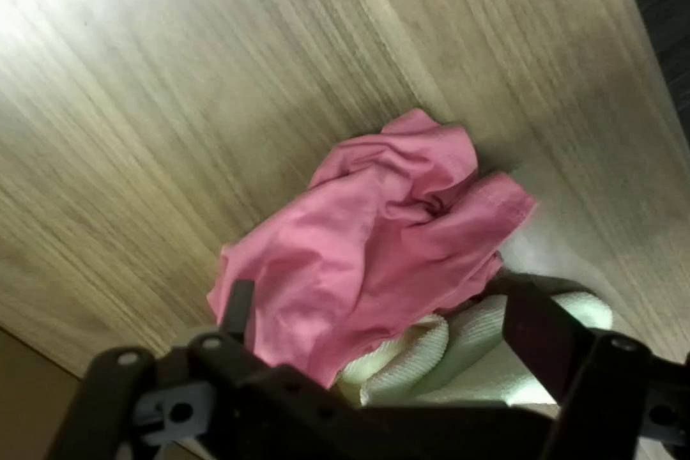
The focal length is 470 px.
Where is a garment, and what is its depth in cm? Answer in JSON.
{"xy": [452, 361], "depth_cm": 27.1}
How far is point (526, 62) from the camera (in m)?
0.26
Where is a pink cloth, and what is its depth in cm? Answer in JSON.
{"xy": [372, 254], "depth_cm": 27.9}
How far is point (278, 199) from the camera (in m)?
0.28
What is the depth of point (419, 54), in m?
0.25
